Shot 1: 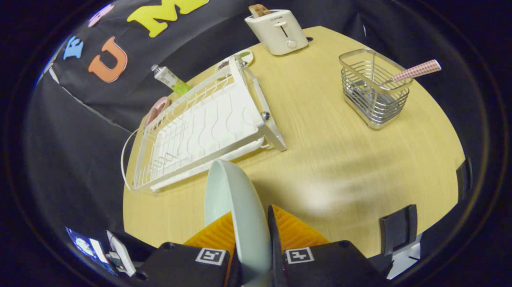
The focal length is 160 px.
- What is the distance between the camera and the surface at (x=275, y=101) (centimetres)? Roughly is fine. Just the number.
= 30
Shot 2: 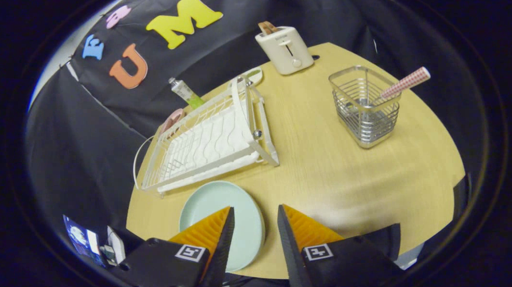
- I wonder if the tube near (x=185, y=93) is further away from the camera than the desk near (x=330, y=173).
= yes
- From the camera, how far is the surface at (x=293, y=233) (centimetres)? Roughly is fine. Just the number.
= 9
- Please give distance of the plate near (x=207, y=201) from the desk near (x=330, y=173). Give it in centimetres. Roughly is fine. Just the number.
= 23
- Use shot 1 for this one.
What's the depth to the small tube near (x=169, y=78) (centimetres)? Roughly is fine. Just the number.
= 45
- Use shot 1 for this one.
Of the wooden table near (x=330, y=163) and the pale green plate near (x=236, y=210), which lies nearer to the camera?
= pale green plate
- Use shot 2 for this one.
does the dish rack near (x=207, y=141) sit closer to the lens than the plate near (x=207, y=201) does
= no
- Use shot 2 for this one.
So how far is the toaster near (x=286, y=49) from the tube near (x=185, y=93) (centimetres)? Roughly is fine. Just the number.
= 41
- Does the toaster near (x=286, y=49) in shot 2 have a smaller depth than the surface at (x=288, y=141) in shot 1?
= no
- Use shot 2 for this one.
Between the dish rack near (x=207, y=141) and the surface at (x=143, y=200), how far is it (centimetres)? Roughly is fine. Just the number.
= 40
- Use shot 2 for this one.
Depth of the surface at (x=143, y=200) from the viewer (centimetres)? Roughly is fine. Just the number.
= 44
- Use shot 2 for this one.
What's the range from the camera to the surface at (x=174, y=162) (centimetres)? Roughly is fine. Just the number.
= 44
